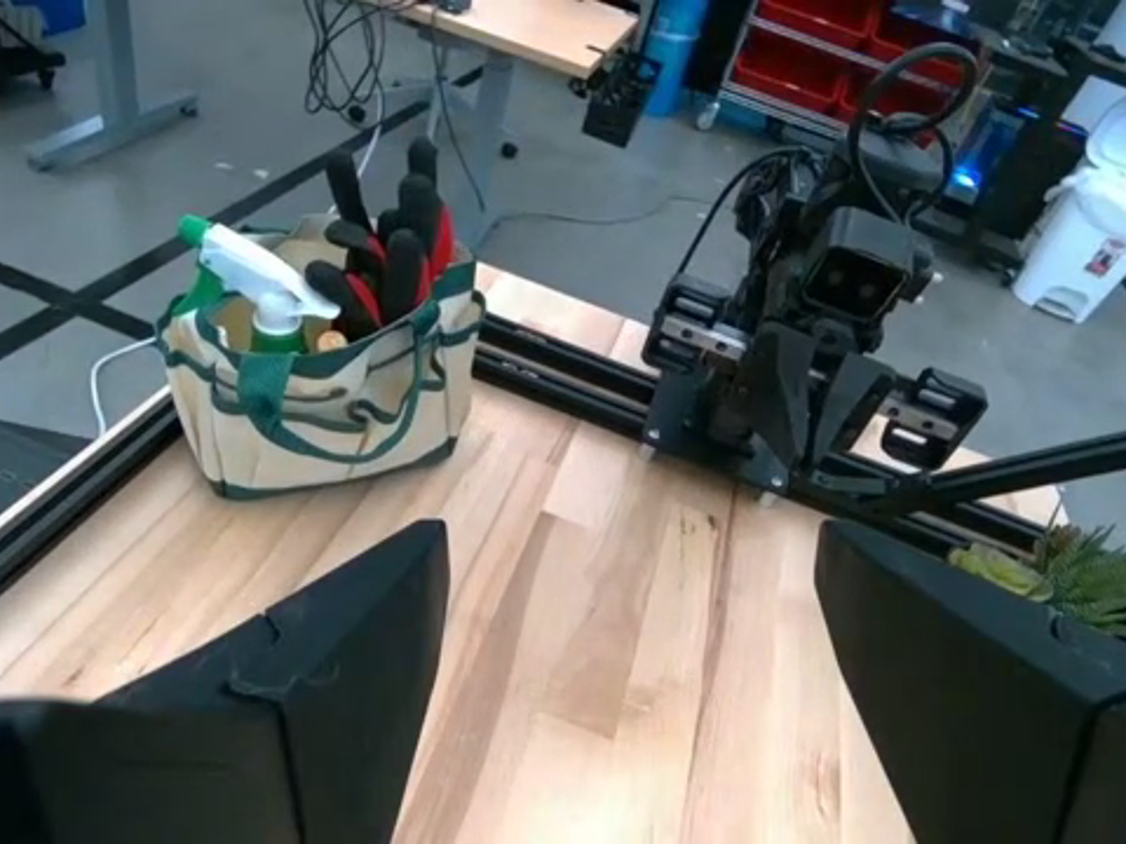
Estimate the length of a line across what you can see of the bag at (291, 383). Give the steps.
Real size ~ 18.6 cm
Edge pixels: (176, 405), (474, 349)
Apparent size = sqrt((474 - 176)**2 + (405 - 349)**2) = 303 px
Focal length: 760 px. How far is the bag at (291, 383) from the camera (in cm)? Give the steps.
Depth = focal length * real size / apparent size = 760 * 18.6 / 303 = 46.7 cm
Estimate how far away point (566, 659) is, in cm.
47.2
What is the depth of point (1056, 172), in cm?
344.1
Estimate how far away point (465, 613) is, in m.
0.478
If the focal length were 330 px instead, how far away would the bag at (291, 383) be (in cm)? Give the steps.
Depth = focal length * real size / apparent size = 330 * 18.6 / 303 = 20.3 cm
